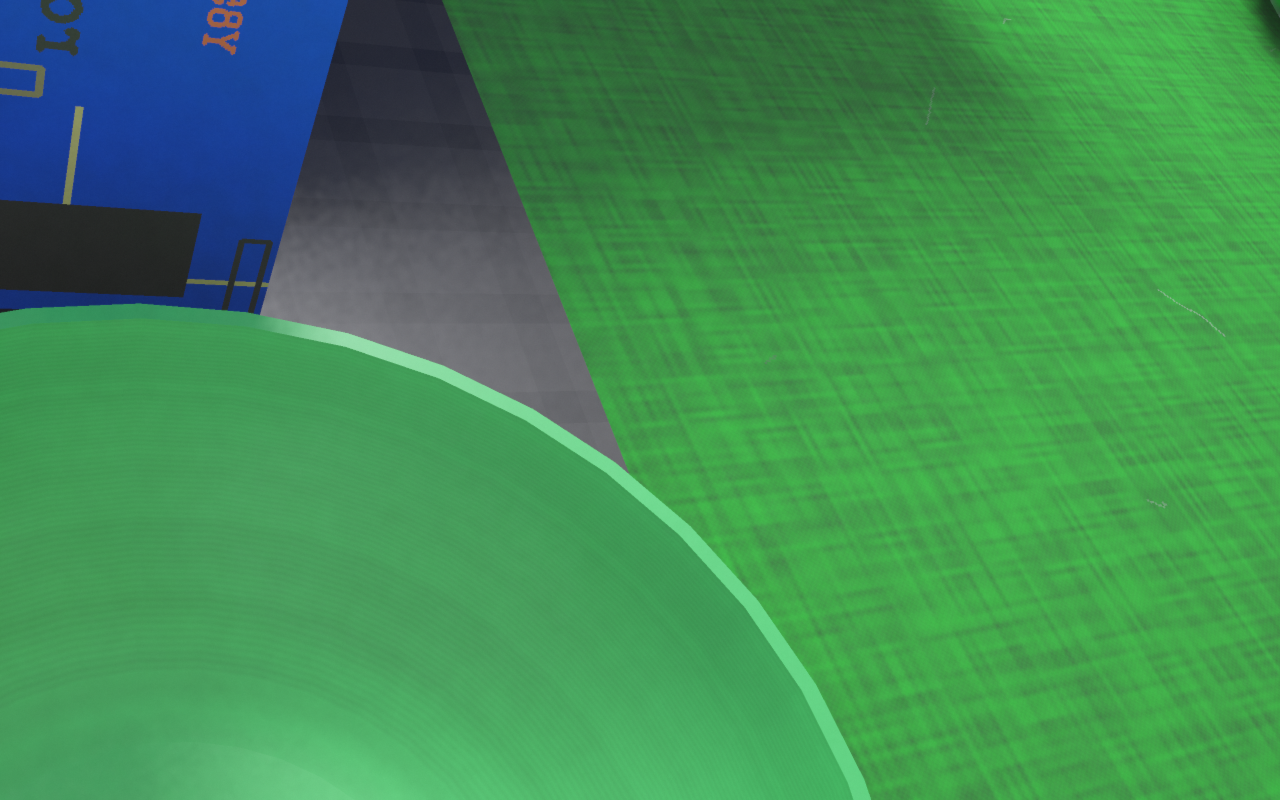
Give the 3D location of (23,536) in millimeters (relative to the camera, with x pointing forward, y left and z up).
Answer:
(222, 92, -20)

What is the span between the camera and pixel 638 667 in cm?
23.8

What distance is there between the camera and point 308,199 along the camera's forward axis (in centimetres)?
31.8

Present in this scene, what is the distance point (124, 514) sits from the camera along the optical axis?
230mm

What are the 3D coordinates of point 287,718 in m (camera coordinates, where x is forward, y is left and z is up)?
(0.234, 0.056, -0.050)

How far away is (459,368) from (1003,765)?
0.13 m

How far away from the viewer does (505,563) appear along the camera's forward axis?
9.58 inches

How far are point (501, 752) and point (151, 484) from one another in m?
0.07

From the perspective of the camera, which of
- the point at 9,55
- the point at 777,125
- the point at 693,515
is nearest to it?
the point at 9,55

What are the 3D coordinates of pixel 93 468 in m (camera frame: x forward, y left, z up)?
(0.227, 0.084, -0.010)

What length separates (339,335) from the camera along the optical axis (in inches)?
9.31

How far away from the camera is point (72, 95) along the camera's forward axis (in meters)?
0.24

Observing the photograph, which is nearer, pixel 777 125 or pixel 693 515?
pixel 693 515

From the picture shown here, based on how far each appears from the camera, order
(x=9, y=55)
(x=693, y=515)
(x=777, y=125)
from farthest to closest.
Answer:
(x=777, y=125) > (x=693, y=515) > (x=9, y=55)

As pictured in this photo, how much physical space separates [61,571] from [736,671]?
10.4 centimetres

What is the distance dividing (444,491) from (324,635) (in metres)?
0.03

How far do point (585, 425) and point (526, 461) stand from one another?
0.213ft

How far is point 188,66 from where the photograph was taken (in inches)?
9.42

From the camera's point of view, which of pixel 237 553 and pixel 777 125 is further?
pixel 777 125

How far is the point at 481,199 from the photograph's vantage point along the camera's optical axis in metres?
0.34

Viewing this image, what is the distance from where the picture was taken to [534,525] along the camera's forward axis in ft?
0.80

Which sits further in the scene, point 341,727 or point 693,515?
point 693,515
